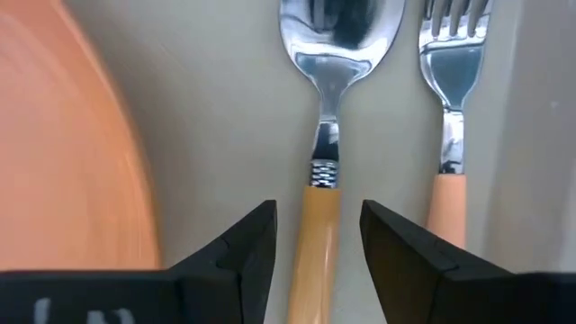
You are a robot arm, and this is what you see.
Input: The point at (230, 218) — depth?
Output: ~12.5 centimetres.
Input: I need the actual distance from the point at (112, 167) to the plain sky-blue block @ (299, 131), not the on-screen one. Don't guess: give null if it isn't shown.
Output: null
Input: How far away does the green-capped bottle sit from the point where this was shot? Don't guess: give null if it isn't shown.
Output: null
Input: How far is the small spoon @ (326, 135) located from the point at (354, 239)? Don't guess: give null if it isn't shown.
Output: ~4.7 centimetres.
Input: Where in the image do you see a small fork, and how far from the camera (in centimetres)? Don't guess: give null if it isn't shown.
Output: (447, 117), 11.4 centimetres
